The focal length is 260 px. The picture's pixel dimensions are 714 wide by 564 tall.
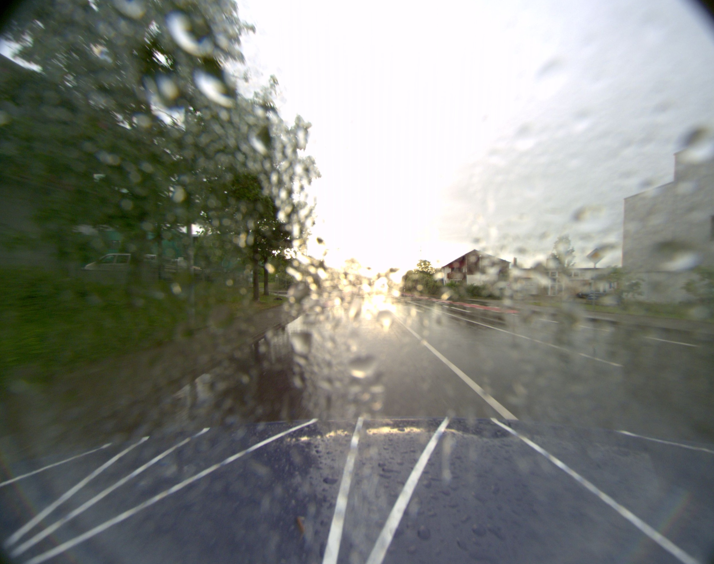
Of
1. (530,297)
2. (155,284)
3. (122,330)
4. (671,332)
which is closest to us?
(122,330)

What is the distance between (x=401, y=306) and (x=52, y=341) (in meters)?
15.7

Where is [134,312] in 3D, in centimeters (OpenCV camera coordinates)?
(-581, 80, 684)

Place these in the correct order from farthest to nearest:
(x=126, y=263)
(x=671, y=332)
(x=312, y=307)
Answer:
1. (x=312, y=307)
2. (x=671, y=332)
3. (x=126, y=263)

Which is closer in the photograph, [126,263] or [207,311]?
[126,263]

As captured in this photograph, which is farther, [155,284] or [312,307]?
[312,307]

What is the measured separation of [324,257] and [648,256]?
180 feet

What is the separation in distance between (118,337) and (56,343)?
3.51 feet

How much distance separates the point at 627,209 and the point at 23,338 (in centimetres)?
3976

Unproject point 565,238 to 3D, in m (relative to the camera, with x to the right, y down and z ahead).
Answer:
(18.25, -3.79, 22.32)

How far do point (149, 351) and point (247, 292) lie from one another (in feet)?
51.6

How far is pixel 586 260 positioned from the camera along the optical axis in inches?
505

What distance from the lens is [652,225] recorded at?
22822mm

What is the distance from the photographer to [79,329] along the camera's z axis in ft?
17.4

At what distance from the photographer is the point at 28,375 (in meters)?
3.87

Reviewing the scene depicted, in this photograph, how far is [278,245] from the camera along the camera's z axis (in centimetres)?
1459

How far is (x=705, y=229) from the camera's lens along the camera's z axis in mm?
14683

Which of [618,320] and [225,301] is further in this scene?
[225,301]

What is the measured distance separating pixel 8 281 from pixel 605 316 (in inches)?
767

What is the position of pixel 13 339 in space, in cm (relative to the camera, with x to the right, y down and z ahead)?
(-601, 101, 462)

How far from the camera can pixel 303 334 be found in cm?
858

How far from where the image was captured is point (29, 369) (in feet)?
12.9

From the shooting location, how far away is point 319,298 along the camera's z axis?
2723 centimetres
